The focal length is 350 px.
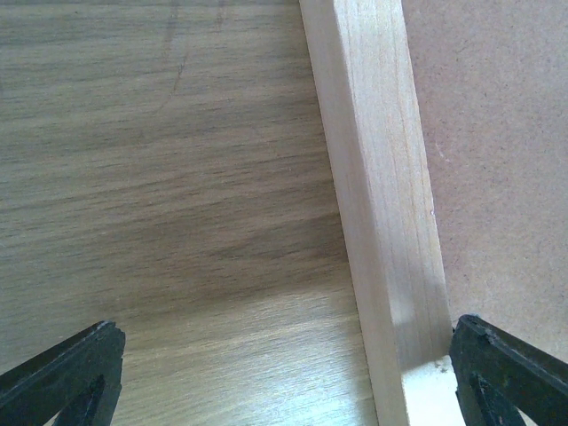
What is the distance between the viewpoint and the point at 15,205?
0.095m

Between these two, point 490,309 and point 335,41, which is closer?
point 335,41

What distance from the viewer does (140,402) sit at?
10.6 centimetres

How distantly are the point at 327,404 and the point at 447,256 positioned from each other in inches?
2.59

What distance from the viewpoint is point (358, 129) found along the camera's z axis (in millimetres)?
89

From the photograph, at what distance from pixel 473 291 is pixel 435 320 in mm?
38

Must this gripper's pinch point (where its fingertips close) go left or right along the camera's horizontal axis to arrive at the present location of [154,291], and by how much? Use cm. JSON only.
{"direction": "left", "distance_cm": 3.9}

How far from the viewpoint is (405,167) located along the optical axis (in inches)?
3.64

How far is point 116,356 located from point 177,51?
0.086m

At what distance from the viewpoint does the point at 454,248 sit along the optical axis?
0.121m

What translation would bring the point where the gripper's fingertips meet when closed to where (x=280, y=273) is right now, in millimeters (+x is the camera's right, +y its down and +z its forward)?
(-1, -16, 16)

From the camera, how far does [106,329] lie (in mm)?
88

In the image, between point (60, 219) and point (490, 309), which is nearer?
point (60, 219)

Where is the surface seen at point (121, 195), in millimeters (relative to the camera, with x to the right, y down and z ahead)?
(-47, -6, 100)

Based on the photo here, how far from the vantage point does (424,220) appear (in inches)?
3.72

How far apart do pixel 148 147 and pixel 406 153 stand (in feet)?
0.237

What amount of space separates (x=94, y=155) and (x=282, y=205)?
56 mm

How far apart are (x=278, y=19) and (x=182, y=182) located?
57 mm

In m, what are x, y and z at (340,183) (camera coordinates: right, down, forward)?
(0.018, -0.010, 0.108)

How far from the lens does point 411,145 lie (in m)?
0.093

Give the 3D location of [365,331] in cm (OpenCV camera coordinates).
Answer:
(2.7, 3.8, 11.5)

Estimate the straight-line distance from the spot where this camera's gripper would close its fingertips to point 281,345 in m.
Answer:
0.020

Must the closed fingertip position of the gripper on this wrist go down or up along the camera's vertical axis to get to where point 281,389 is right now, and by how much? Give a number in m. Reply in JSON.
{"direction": "down", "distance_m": 0.023}

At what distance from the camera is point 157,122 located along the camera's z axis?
3.96 inches
